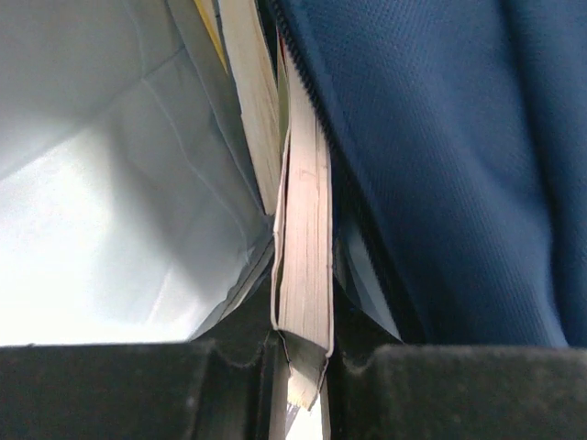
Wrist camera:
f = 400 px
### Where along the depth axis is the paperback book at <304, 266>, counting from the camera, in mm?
87

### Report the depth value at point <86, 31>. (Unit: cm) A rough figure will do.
13

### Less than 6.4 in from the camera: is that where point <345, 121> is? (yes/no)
yes

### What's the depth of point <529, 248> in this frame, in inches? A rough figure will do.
3

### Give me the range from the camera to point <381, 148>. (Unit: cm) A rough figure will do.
8

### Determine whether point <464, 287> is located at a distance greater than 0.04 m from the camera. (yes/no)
yes

